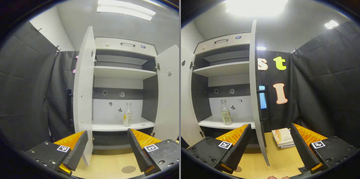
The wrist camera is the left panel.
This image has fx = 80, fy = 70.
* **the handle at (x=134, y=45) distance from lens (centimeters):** 48
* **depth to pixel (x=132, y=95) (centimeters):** 70
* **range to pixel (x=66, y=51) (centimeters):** 115
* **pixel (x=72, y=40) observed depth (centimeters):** 217
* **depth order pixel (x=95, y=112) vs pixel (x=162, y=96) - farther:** pixel (x=95, y=112)
